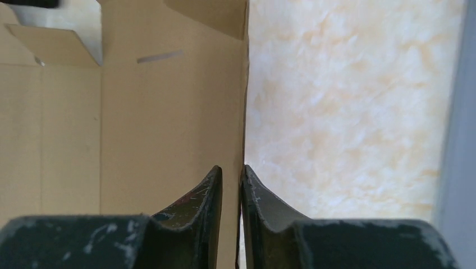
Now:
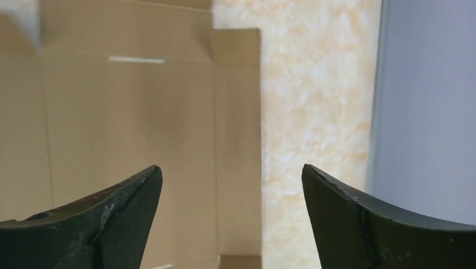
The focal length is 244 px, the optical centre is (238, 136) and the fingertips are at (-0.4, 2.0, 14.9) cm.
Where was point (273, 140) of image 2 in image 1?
[322, 180]
